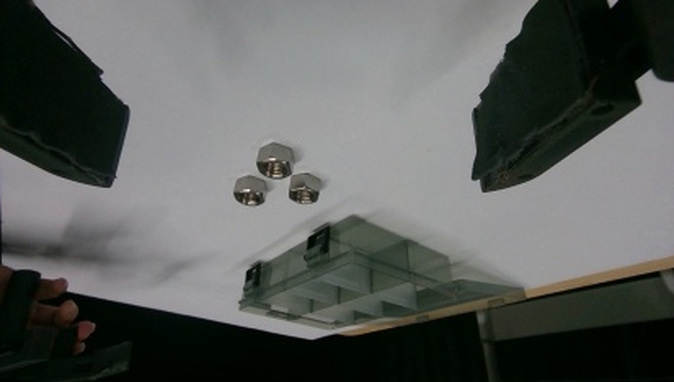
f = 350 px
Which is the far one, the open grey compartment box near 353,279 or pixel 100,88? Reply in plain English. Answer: The open grey compartment box near 353,279 is the more distant one.
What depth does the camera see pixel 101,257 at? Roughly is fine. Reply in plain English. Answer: Somewhere near 396 millimetres.
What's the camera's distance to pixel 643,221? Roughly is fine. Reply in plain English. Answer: Depth: 272 millimetres.
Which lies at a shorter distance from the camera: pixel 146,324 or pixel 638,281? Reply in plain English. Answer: Pixel 146,324 is closer.
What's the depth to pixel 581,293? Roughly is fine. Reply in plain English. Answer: 1529 millimetres or so.
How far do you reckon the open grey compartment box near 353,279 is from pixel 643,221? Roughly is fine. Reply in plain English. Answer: I get 235 millimetres.
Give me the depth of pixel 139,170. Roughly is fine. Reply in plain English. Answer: It's roughly 250 millimetres from the lens.
